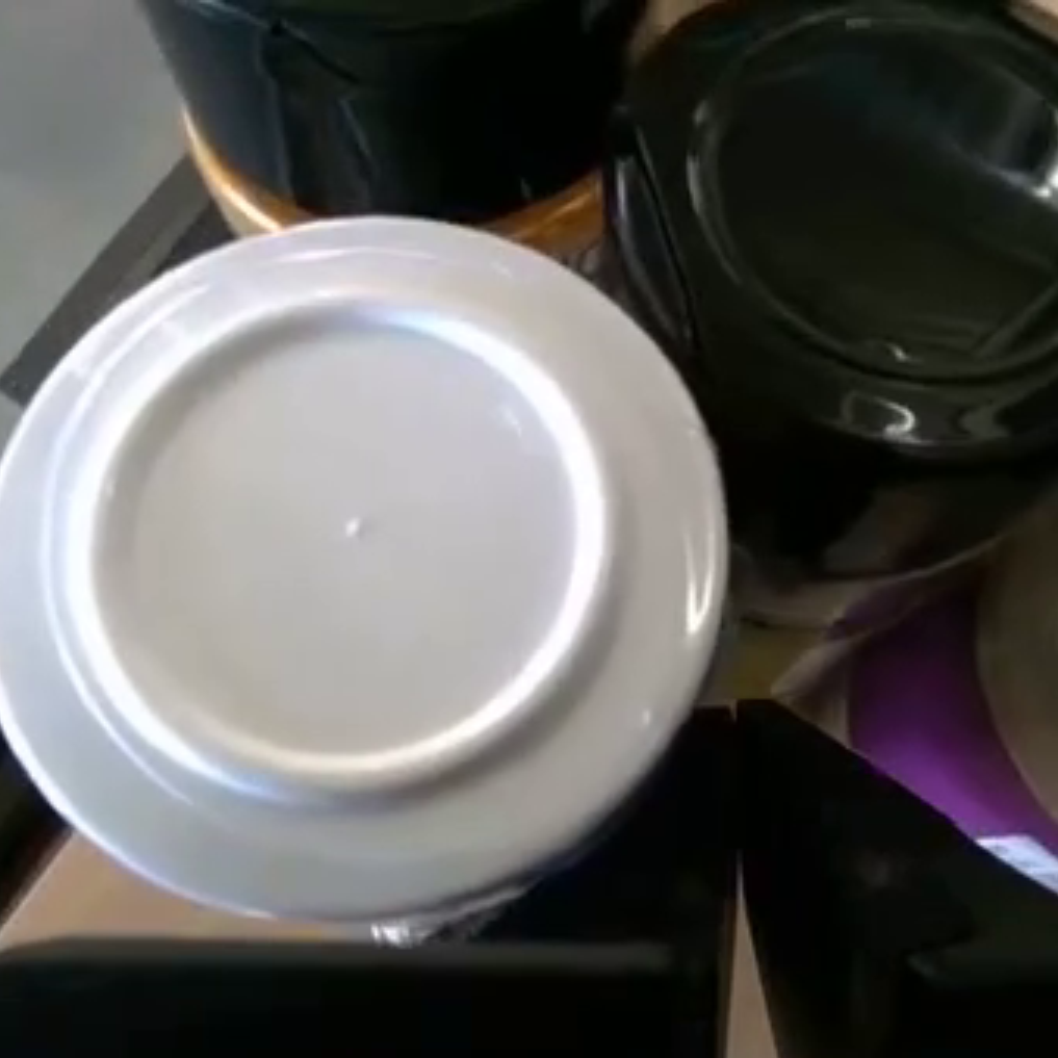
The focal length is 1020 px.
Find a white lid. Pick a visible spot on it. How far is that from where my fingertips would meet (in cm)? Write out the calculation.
Where the fingertips would meet: at (721, 747), depth ≈ 11.0 cm
White lid: at (354, 547), depth ≈ 6.5 cm
Forward = object depth − fingertip depth = 6.5 − 11.0 = -4.5 cm
Right of the fingertips ≈ -2.8 cm
Down from the fingertips ≈ -2.1 cm
Distance = √(forward² + right² + down²) = √((-4.5)² + (-2.8)² + (-2.1)²) = 5.7 cm
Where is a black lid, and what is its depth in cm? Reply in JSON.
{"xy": [903, 157], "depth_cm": 7.3}
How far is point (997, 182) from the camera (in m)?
0.073
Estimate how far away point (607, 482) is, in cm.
6.5
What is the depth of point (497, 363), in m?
0.068
